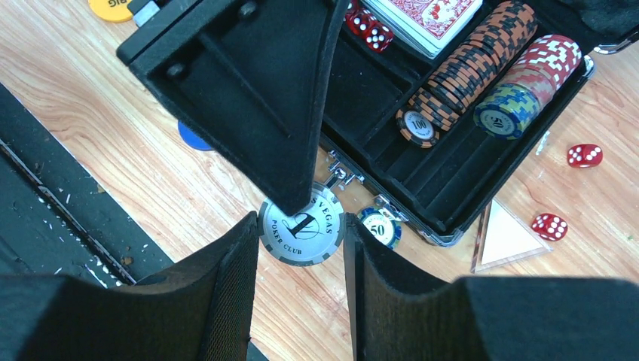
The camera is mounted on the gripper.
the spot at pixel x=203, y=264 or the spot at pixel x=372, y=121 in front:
The spot at pixel x=203, y=264.
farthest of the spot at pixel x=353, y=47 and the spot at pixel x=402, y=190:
The spot at pixel x=353, y=47.
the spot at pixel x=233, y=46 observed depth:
11 centimeters.
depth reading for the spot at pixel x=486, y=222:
27 centimeters.
